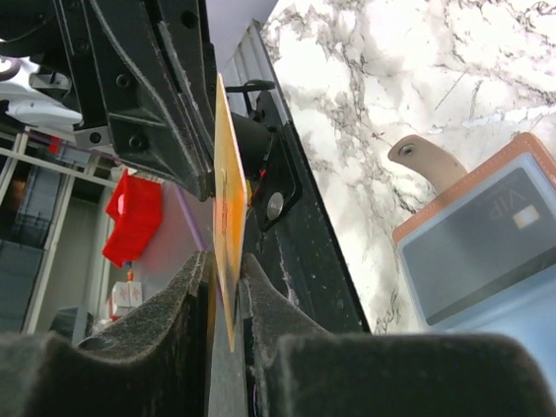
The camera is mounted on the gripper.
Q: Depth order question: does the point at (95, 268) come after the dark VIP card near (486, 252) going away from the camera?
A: yes
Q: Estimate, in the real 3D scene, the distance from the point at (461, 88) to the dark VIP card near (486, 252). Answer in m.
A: ~0.117 metres
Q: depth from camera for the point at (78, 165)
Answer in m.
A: ~2.512 metres
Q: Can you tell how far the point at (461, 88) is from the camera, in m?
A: ~0.290 metres
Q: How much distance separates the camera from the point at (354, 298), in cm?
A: ~32.4 centimetres
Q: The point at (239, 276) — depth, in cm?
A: ~11.6 centimetres
